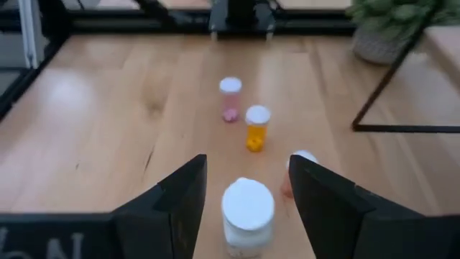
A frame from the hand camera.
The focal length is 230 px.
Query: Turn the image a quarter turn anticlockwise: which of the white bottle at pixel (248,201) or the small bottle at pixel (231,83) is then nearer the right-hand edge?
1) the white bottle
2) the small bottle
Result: 1
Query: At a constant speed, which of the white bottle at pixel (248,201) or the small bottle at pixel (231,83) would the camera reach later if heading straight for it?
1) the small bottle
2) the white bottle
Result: 1
